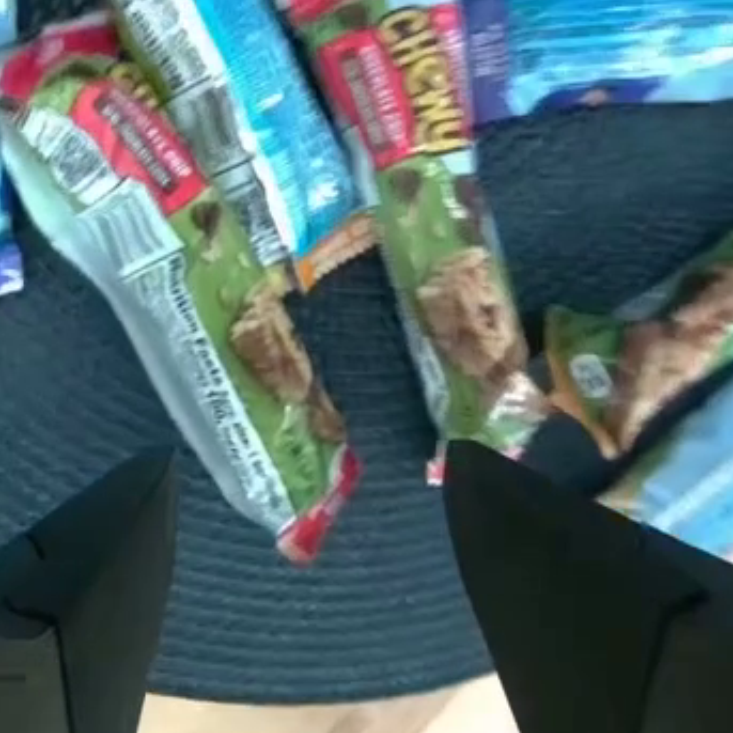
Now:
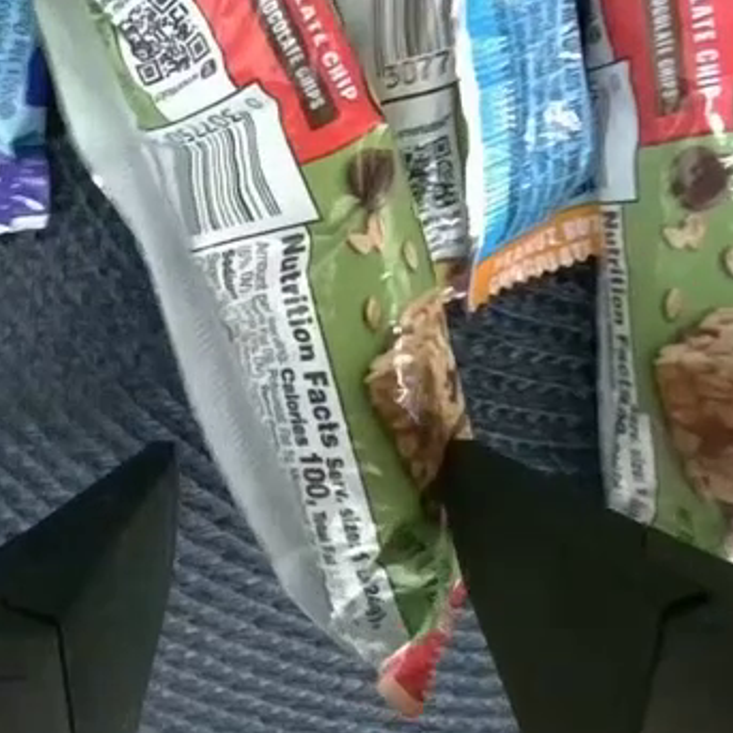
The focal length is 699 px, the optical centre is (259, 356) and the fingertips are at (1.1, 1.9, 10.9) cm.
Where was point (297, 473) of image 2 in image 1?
[208, 405]
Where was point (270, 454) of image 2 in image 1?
[192, 395]
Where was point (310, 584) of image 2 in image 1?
[228, 483]
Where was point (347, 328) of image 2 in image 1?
[210, 308]
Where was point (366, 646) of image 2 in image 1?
[270, 521]
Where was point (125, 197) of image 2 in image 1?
[74, 254]
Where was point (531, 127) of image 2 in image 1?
[305, 173]
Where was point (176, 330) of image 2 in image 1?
[128, 326]
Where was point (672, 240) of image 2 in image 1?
[403, 223]
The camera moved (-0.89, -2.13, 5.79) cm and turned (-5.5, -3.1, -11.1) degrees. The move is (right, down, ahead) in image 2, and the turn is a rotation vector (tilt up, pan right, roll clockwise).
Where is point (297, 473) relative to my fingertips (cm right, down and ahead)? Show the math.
In image 1: (208, 405)
Lens distortion: small
Corrected for the turn = (208, 405) rotated by (5.5, 3.1, 11.1) degrees = (244, 331)
Disparity in y = 331 - 473 = -142 px
Pixels from centre = 331 - 356 = -25 px
Depth = (focal length · move down - pixels from centre · move ahead) / disparity = (699 · (-2.13) - (-25) · 5.79) / (-142) = (-1488.87 - (-144.75)) / (-142) = -1344.12 / (-142) = 9.5 cm
Right of the camera = (x - centre x) · depth / focal length = (297 - 259) · 9.5 / 699 = 0.5 cm
Down from the camera = (y - centre y) · depth / focal length = (473 - 356) · 9.5 / 699 = 1.6 cm
From the fingertips = (right, down, depth) - fingertips = (0.5, 1.6, 9.5) - (1.1, 1.9, 10.9) = (-0.6, -0.3, -1.4) cm
Between the fingers? yes
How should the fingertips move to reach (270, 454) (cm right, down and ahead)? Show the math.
In image 1: (192, 395)
Lens distortion: small
Corrected for the turn = (192, 395) rotated by (5.5, 3.1, 11.1) degrees = (230, 318)
Disparity in y = 318 - 454 = -136 px
Pixels from centre = 318 - 356 = -38 px
Depth = (focal length · move down - pixels from centre · move ahead) / disparity = (699 · (-2.13) - (-38) · 5.79) / (-136) = (-1488.87 - (-220.02)) / (-136) = -1268.85 / (-136) = 9.3 cm
Right of the camera = (x - centre x) · depth / focal length = (270 - 259) · 9.3 / 699 = 0.1 cm
Down from the camera = (y - centre y) · depth / focal length = (454 - 356) · 9.3 / 699 = 1.3 cm
From the fingertips = (right, down, depth) - fingertips = (0.1, 1.3, 9.3) - (1.1, 1.9, 10.9) = (-1.0, -0.6, -1.6) cm
Between the fingers? maybe
